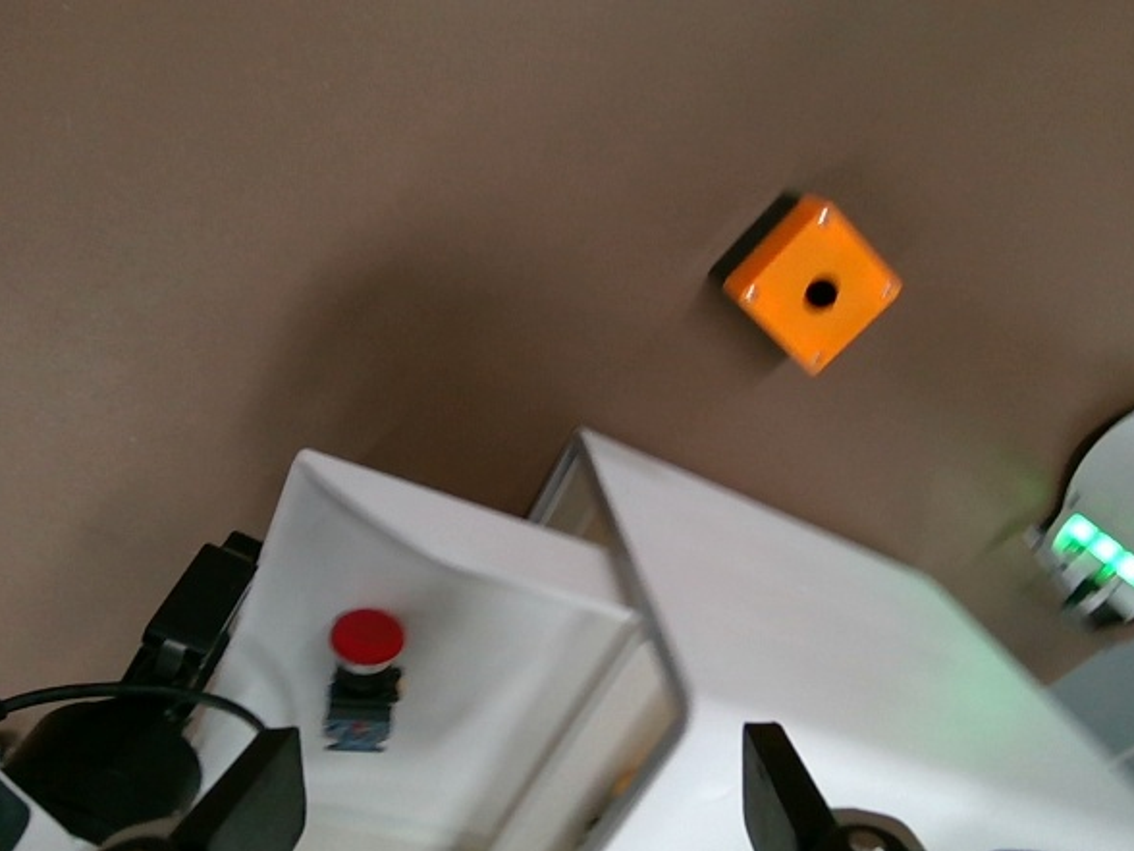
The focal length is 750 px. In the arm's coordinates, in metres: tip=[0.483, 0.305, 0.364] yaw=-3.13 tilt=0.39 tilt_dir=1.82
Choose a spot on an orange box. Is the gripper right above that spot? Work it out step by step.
Orange box: at (803, 271)
Where the gripper would land: (495, 289)
Offset right in the picture ≈ 0.183 m
Offset up in the picture ≈ 0.020 m
Picture right, in the arm's axes = (cos(yaw), sin(yaw)) = (cos(-3.13), sin(-3.13)) = (-1.000, -0.012)
Picture up, in the arm's axes = (-sin(yaw), cos(yaw)) = (0.012, -1.000)
Move = offset right × picture right + offset up × picture up = 0.183 × (-1.000, -0.012) + 0.020 × (0.012, -1.000) = (-0.183, -0.022) m
Goal = tip + move = (0.483, 0.305) + (-0.183, -0.022) = (0.300, 0.283) m
Distance to move = √((-0.183)² + (-0.022)²) = 0.184 m
Lined up (within 0.02 m)? 0.184 ≥ 0.02, so no
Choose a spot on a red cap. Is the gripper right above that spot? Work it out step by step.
Red cap: at (369, 637)
Where the gripper would land: (495, 289)
Offset right in the picture ≈ -0.078 m
Offset up in the picture ≈ -0.142 m
Picture right, in the arm's axes = (cos(yaw), sin(yaw)) = (cos(-3.13), sin(-3.13)) = (-1.000, -0.012)
Picture up, in the arm's axes = (-sin(yaw), cos(yaw)) = (0.012, -1.000)
Move = offset right × picture right + offset up × picture up = -0.078 × (-1.000, -0.012) + (-0.142) × (0.012, -1.000) = (0.076, 0.143) m
Goal = tip + move = (0.483, 0.305) + (0.076, 0.143) = (0.559, 0.448) m
Distance to move = √(0.076² + 0.143²) = 0.162 m
Lined up (within 0.02 m)? 0.162 ≥ 0.02, so no
